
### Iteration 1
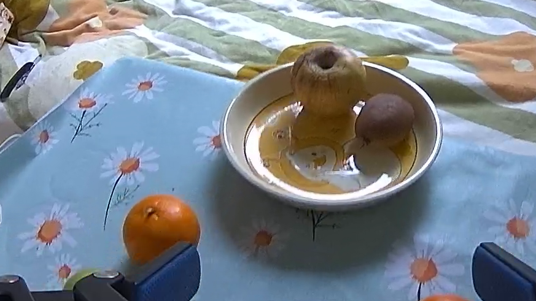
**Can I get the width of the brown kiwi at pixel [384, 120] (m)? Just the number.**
0.053


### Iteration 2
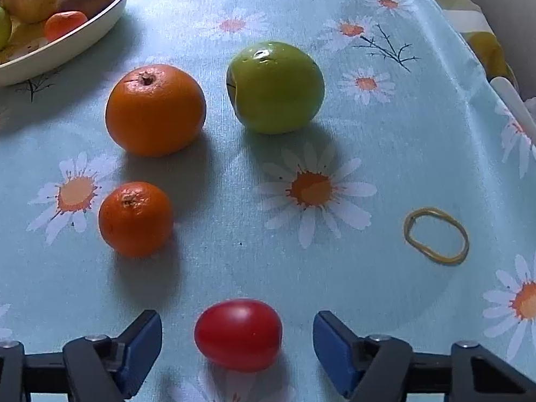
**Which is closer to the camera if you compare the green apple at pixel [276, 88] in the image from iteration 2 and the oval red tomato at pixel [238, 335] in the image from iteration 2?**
oval red tomato

